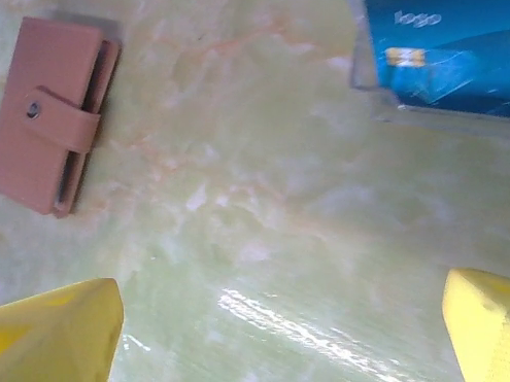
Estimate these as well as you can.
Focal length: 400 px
Prompt: Vertically, in the tool's frame, how far is it from the tool tip's line to the credit cards at pixel (487, 53)?
A) up by 4.6 cm B) down by 4.6 cm
Response: A

Prompt: Horizontal alignment with the credit cards at pixel (487, 53) requires moving which way, left or right?
A) right B) left
Response: A

Prompt: Relative to my gripper, is the card holder at pixel (45, 114) on the left or the right?
A) right B) left
Response: B

Prompt: Along the approach direction, how far is the credit cards at pixel (487, 53) past the fingertips?
A) 12.7 cm B) 4.4 cm C) 6.3 cm D) 8.9 cm
Response: B

